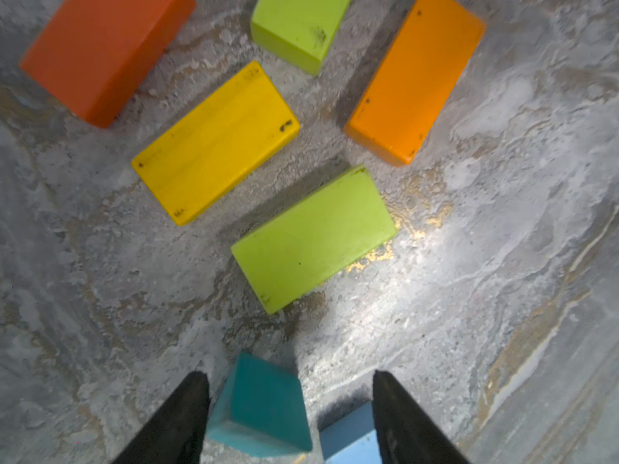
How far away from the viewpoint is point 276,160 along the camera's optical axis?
12.0cm

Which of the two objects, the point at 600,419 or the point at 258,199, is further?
the point at 600,419

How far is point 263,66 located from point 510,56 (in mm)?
105

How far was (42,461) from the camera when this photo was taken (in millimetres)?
122

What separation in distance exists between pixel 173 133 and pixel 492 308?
0.15m

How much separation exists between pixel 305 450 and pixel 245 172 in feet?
0.31

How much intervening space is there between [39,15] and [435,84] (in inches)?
6.16

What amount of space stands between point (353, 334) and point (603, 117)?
0.14m

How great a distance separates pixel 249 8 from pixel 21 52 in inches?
3.62

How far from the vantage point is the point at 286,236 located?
0.11m

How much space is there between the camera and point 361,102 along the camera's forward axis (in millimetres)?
109

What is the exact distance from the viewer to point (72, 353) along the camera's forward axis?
11.9 cm

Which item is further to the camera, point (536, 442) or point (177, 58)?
point (536, 442)

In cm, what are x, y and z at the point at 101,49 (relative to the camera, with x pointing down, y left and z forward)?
(-6.1, 7.4, 9.6)

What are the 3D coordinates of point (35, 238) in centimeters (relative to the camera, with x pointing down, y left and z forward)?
(0.2, 11.5, 11.2)

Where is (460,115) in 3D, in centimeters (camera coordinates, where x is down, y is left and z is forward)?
(-4.7, -6.5, 12.7)

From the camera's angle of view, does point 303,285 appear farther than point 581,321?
No

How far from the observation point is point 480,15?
12.4 centimetres

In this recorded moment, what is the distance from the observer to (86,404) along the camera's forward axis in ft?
0.40

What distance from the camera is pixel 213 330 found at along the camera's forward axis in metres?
0.12

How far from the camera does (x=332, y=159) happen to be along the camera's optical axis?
0.404ft
